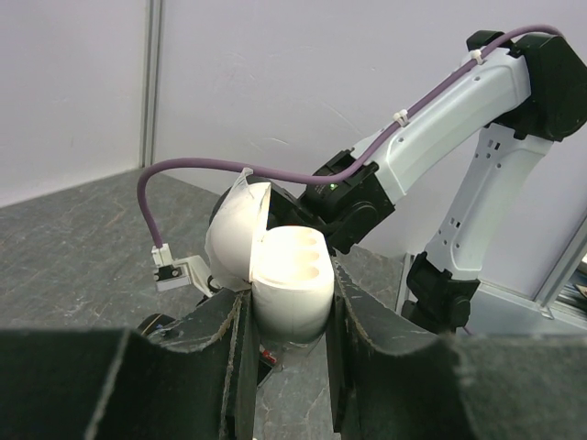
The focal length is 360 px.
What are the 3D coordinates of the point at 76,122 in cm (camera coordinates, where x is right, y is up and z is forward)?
(-47.1, 21.1, 75.4)

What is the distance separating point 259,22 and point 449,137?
23.48 inches

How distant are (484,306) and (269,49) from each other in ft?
2.298

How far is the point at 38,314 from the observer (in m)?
0.446

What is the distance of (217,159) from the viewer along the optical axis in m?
0.917

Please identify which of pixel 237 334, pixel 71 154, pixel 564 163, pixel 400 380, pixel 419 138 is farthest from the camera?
pixel 71 154

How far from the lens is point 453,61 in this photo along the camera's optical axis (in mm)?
677

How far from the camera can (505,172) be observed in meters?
0.403

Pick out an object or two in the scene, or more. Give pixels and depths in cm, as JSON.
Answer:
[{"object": "case", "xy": [292, 274], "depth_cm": 10.6}]

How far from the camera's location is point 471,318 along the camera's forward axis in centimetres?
65.9

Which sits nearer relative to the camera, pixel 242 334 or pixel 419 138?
pixel 242 334

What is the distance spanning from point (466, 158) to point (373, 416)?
2.504 feet

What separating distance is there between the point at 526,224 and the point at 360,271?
1.162 ft

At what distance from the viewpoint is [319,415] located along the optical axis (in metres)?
0.411

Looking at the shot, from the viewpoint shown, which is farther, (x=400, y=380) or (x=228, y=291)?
(x=228, y=291)

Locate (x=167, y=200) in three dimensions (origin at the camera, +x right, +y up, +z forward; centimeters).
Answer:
(-29.5, 4.8, 80.6)

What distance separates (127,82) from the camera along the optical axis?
84.6 cm

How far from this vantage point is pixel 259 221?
0.125m
